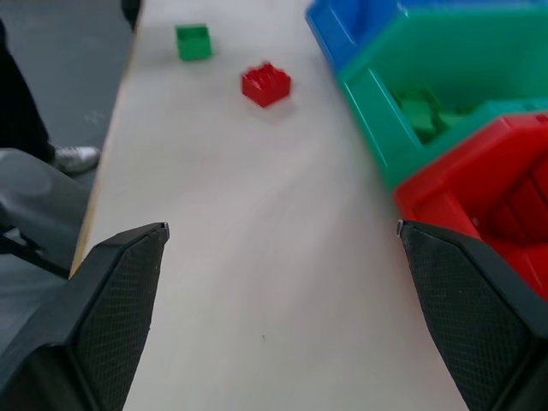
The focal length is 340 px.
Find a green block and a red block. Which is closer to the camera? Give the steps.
Green block: at (193, 36), depth ≈ 32.6 cm
Red block: at (265, 83), depth ≈ 28.3 cm
Compare the depths: 28.3 < 32.6
Closer to the camera: red block
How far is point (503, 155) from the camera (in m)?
0.170
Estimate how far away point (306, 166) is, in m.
0.252
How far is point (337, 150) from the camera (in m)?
0.262
